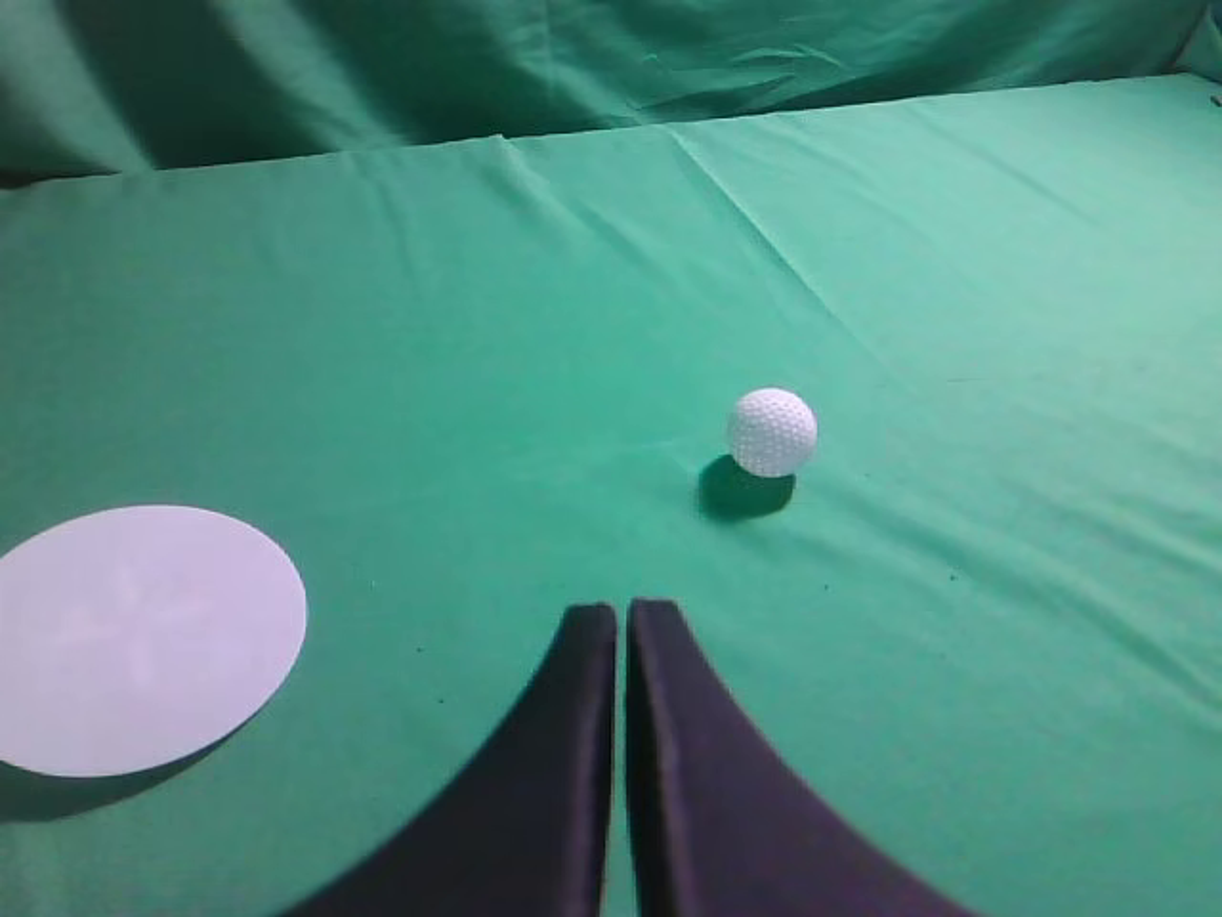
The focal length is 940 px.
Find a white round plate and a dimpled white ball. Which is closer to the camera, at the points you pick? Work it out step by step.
White round plate: at (155, 619), depth ≈ 34.3 cm
Dimpled white ball: at (774, 428), depth ≈ 39.7 cm
Depths: 34.3 < 39.7
Answer: white round plate
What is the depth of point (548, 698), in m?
0.091
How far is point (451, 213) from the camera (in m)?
0.604
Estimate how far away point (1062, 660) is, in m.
0.353
